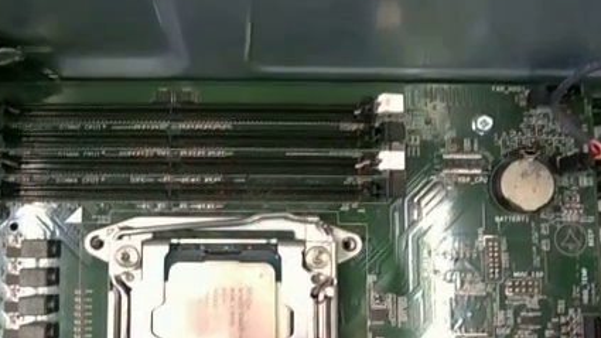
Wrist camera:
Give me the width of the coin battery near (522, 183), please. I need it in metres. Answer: ~0.023 m
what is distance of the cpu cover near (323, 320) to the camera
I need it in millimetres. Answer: ~202 mm
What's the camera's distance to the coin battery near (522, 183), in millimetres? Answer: ~207 mm
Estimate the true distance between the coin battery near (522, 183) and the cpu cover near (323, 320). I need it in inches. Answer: ~3.5 in
